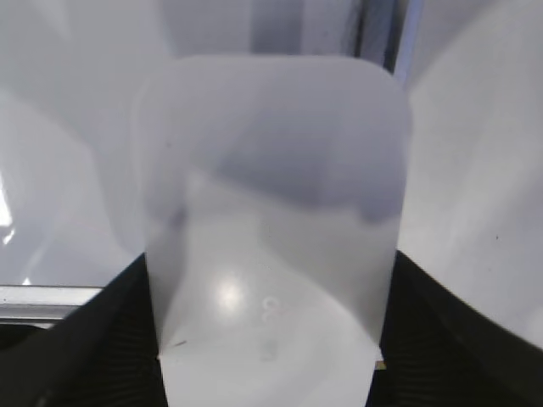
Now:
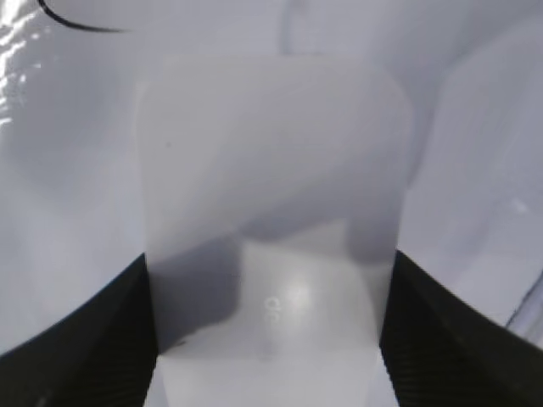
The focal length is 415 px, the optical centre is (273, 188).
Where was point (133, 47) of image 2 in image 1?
out of view
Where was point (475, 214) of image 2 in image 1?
out of view
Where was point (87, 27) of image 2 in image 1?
out of view
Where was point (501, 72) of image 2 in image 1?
out of view
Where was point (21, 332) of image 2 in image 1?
out of view
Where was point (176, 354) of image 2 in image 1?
moved
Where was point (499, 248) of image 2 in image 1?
out of view
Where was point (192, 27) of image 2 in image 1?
out of view
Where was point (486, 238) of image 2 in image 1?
out of view
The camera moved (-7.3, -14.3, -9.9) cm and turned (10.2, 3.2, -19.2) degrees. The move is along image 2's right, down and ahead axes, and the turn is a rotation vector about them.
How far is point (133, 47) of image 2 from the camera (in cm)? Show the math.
Same point in image 1: out of view, so can't triangulate
Estimated depth ≈ 19.2 cm
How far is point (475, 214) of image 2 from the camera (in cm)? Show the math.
Same point in image 1: out of view, so can't triangulate
Estimated depth ≈ 21.1 cm
